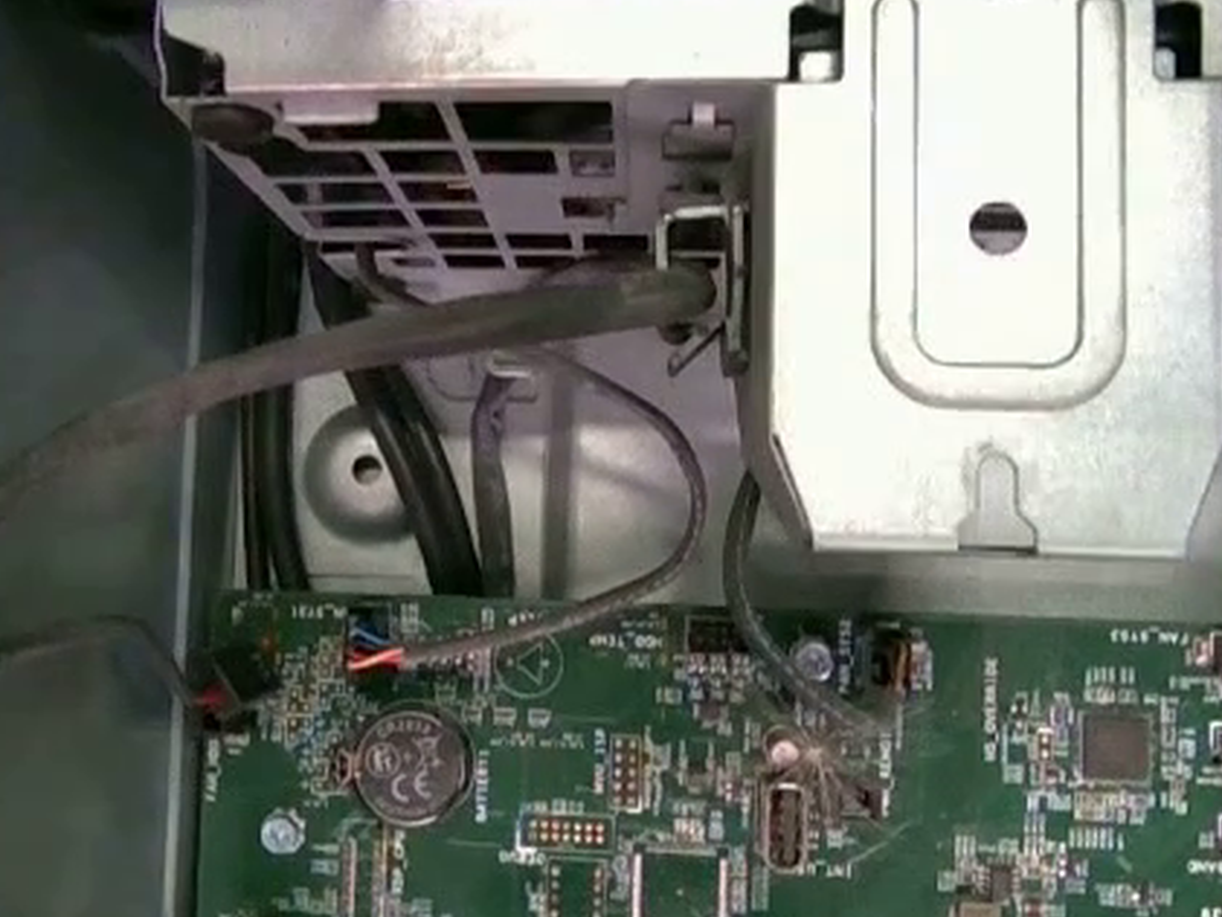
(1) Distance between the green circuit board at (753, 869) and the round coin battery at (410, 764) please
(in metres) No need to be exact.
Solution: 0.06 metres
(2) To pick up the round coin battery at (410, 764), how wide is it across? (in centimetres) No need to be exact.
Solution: 2 centimetres
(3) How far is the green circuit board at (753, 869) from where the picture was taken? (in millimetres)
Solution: 203 millimetres
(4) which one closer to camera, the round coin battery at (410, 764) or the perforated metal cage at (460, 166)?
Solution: the perforated metal cage
